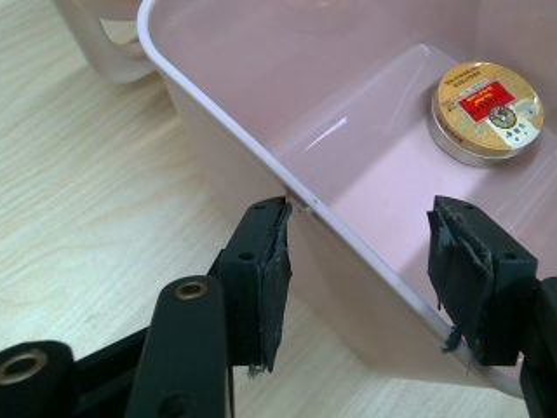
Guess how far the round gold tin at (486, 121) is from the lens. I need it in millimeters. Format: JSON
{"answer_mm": 233}
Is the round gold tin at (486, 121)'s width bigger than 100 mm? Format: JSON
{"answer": false}
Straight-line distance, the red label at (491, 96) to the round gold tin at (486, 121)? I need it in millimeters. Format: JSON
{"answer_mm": 20}
